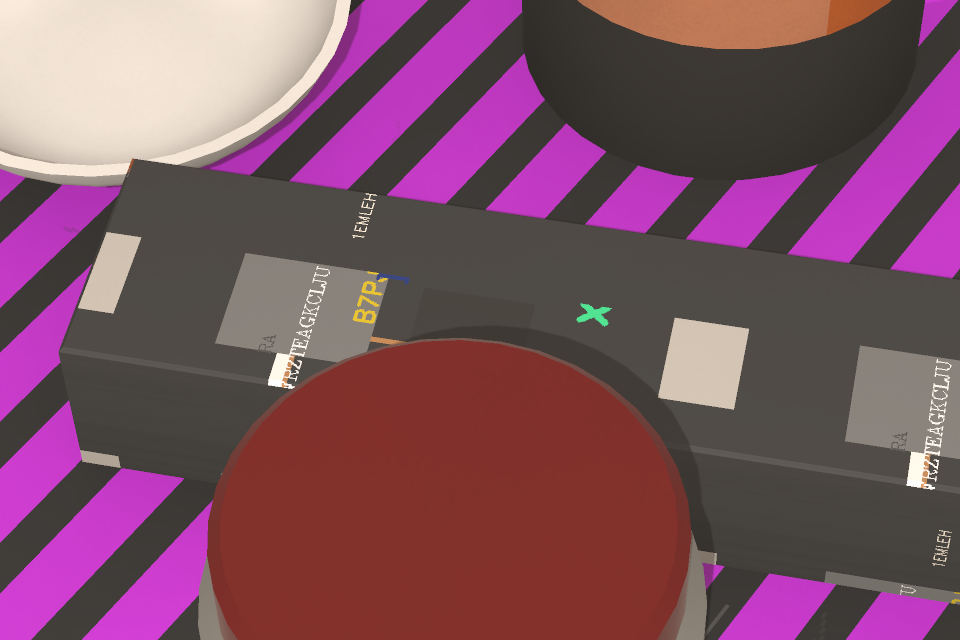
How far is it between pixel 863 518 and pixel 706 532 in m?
0.03

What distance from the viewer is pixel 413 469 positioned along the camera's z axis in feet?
1.34

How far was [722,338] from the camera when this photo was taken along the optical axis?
52.2cm

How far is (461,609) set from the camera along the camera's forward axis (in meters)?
0.39

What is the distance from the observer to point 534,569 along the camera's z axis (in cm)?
39.8

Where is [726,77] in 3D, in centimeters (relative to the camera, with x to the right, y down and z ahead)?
(5.0, -5.0, 57.1)

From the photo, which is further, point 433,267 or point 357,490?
point 433,267

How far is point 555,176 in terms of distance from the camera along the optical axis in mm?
597

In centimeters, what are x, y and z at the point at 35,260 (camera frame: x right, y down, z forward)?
(-9.3, -1.2, 58.5)

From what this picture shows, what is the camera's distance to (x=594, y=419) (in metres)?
0.41

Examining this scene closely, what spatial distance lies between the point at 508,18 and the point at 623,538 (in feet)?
0.81

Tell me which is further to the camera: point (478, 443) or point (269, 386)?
point (269, 386)

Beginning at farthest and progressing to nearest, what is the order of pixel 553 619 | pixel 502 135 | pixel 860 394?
1. pixel 502 135
2. pixel 860 394
3. pixel 553 619

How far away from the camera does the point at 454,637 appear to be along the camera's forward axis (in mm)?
391

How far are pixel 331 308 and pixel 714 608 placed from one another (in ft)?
0.30

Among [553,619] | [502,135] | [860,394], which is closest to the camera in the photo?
[553,619]

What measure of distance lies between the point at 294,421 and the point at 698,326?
0.13 meters

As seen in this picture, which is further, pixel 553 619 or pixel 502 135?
pixel 502 135

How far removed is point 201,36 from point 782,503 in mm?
185

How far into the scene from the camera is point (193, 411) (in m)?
0.53

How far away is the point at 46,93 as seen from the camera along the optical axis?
60.9 centimetres

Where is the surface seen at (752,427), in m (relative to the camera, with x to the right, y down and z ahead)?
(0.050, 0.020, 0.509)

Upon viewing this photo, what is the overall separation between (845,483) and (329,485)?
0.430 ft
